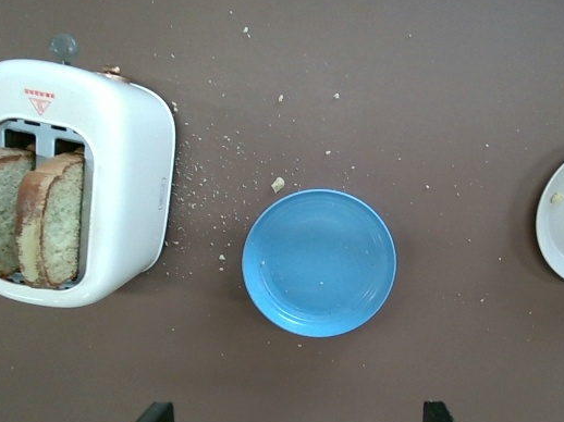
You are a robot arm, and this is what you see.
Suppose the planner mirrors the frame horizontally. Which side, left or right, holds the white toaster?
Right.
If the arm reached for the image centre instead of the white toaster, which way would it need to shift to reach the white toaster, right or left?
Left.
